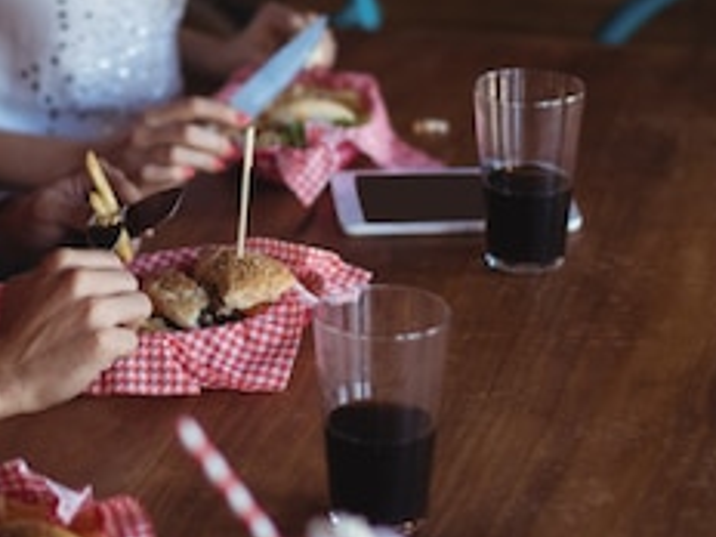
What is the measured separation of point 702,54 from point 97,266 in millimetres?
1151

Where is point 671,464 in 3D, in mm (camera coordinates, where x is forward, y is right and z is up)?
(1762, 220, -138)

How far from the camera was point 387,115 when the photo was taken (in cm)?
250

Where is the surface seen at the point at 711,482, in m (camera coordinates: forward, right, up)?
(1.74, 0.24, -0.15)

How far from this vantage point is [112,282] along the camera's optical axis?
1.80 m

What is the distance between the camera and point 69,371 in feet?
5.78

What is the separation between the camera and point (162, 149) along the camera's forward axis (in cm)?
223

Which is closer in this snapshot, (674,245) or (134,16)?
(674,245)

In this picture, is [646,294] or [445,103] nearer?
[646,294]

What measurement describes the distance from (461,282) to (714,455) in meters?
0.37

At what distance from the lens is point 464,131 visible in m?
2.46

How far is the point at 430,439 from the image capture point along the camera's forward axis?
5.36 feet

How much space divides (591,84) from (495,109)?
57 centimetres

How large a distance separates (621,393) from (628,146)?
0.63 metres

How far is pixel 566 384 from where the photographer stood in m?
1.89

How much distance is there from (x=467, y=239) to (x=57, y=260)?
49 centimetres

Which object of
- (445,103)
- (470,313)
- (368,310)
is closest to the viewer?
(368,310)

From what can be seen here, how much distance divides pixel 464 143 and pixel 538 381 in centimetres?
57

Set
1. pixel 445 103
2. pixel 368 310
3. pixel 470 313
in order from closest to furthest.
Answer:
pixel 368 310
pixel 470 313
pixel 445 103

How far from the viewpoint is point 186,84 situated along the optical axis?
9.50ft

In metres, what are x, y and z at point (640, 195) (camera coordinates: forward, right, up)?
(2.32, 0.26, 0.07)

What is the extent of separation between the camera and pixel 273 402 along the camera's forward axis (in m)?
1.84

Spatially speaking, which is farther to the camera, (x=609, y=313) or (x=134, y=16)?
(x=134, y=16)
